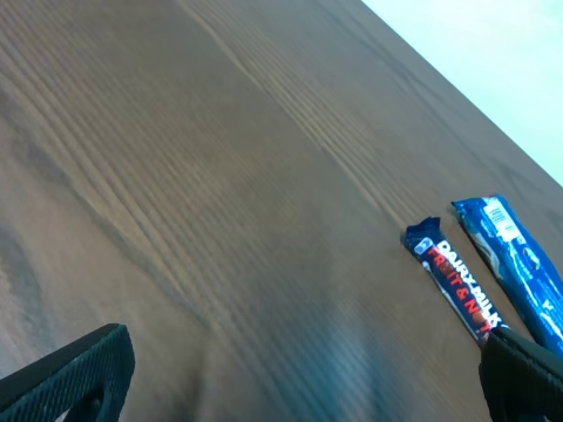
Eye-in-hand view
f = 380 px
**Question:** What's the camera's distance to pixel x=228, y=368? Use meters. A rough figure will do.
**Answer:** Maybe 0.21m.

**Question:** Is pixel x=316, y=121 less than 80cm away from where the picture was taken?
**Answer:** yep

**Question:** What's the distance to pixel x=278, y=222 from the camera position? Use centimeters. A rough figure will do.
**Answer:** Somewhere near 28cm.

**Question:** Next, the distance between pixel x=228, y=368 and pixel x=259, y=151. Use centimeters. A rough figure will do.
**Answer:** Looks like 17cm.

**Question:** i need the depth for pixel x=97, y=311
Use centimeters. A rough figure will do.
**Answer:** Approximately 20cm.

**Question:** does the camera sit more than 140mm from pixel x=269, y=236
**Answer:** yep

